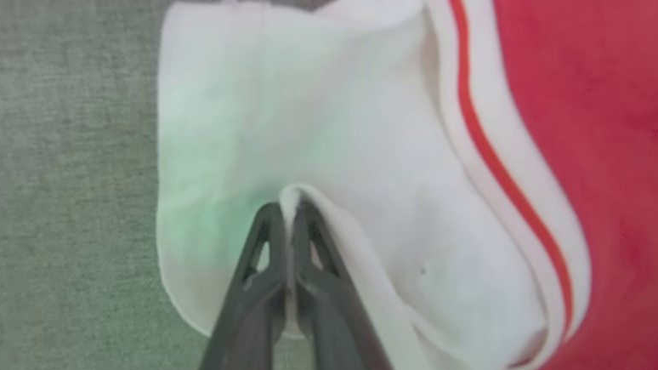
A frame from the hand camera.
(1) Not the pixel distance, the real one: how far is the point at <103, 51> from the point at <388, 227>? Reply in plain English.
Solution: The direct distance between the point at <103, 51> and the point at <388, 227> works out to 8.1 cm.
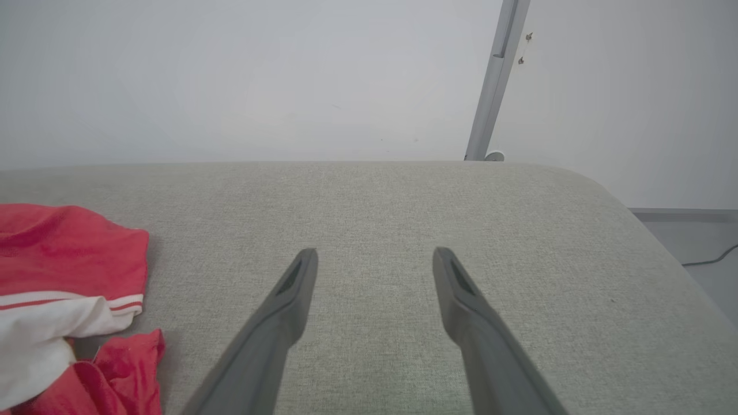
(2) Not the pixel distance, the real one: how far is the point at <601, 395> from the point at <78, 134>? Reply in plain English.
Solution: The direct distance between the point at <601, 395> and the point at <78, 134> works out to 78.1 cm.
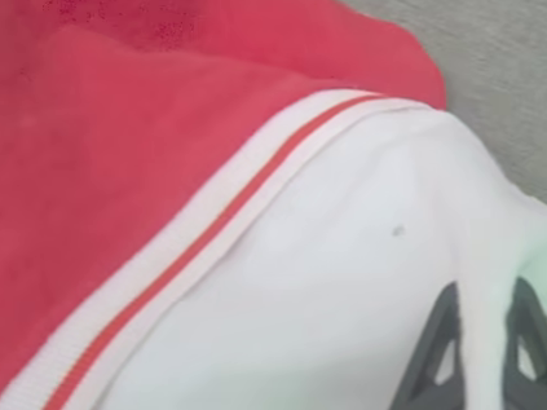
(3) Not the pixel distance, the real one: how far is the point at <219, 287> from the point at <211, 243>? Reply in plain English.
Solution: The direct distance between the point at <219, 287> and the point at <211, 243> works out to 0.9 cm.
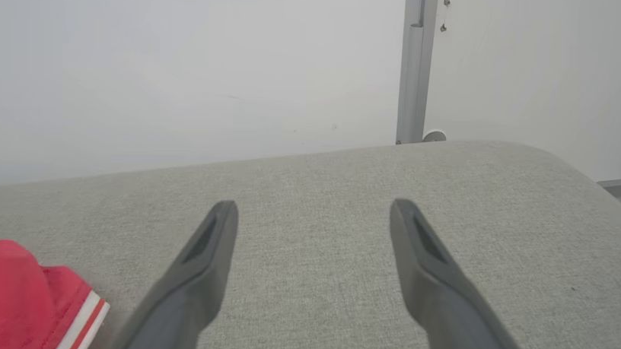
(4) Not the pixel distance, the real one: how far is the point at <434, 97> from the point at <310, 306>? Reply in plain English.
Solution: The direct distance between the point at <434, 97> and the point at <310, 306> works out to 51.4 cm.
